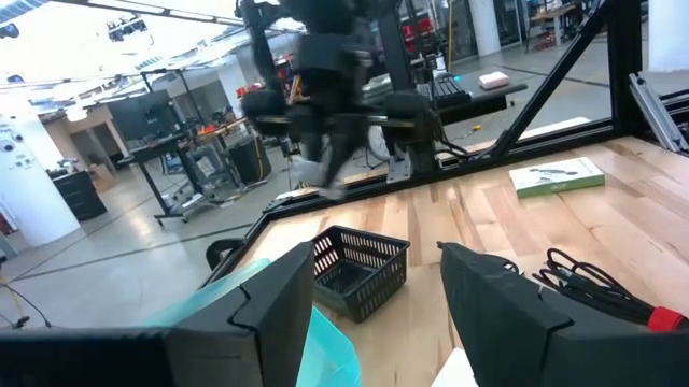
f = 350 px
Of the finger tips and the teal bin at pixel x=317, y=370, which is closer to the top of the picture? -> the finger tips
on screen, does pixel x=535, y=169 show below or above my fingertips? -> above
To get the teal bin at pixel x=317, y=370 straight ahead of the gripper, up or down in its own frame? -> down
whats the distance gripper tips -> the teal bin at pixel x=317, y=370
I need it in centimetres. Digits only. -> 36
